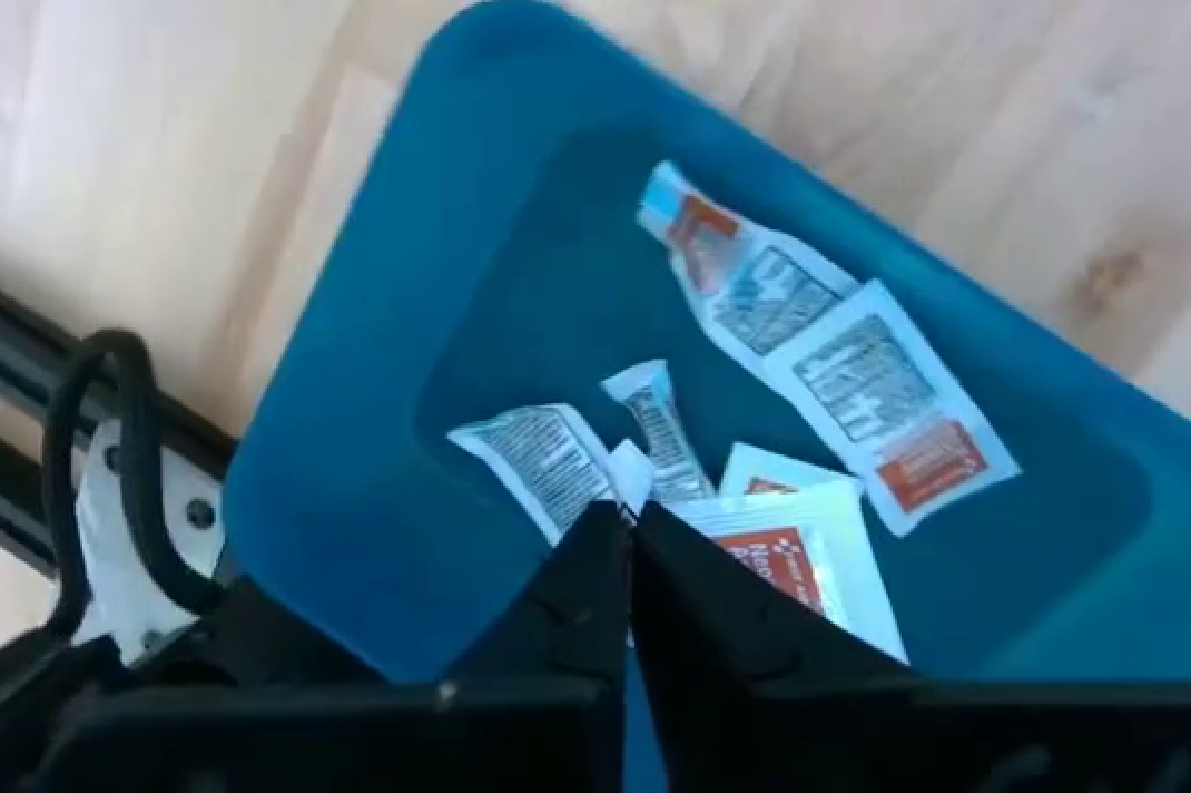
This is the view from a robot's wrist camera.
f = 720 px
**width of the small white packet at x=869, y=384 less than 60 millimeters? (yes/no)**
Yes

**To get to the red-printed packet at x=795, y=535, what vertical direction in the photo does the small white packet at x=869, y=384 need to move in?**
Down

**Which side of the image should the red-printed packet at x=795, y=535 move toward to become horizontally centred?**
Left

